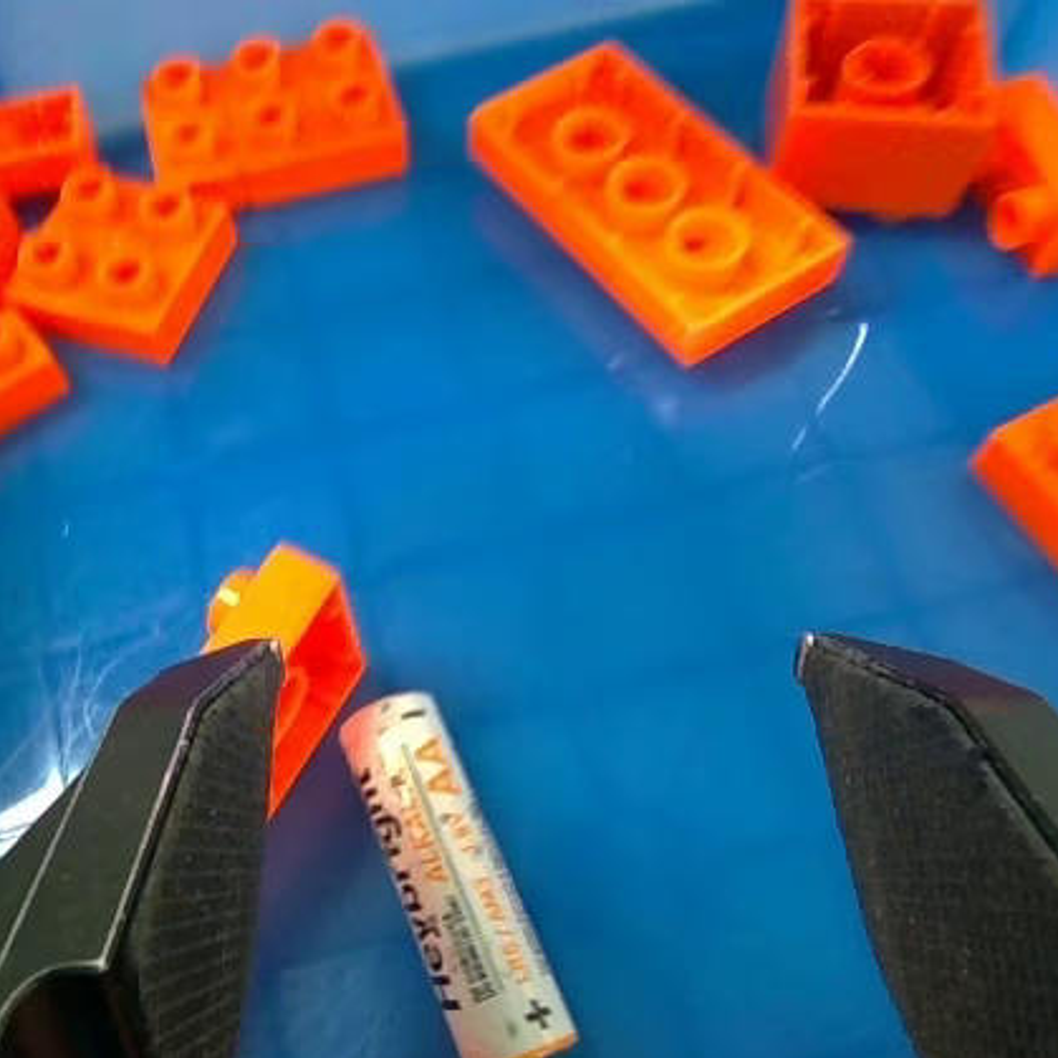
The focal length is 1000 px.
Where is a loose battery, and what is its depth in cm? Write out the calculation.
Location: (455, 887)
Endpoints: (403, 905), (507, 866)
Size in pixels = √((507 − 403)² + (905 − 866)²) = 111 px
Physical size ≈ 1.4 cm
Depth = focal length × physical size ÷ size in pixels = 1000 × 1.4 ÷ 111 = 12.6 cm
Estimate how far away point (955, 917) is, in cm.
7.4
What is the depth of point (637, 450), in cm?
16.1
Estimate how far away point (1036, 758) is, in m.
0.071
